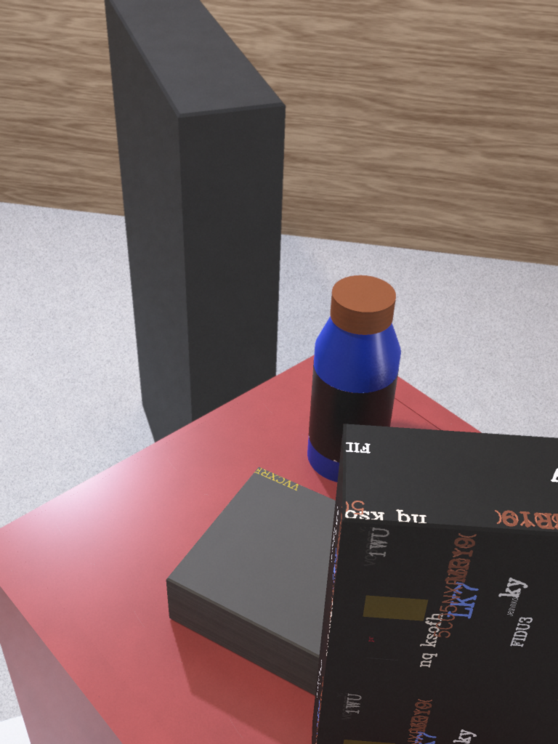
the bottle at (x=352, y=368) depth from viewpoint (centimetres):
42.0
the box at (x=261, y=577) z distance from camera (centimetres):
38.5
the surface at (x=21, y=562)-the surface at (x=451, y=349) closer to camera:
surface at (x=21, y=562)
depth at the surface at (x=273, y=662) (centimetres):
37.7
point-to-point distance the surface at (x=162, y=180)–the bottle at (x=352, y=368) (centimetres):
109.9
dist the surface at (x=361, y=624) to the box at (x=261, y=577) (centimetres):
13.2
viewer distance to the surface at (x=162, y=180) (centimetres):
145.0
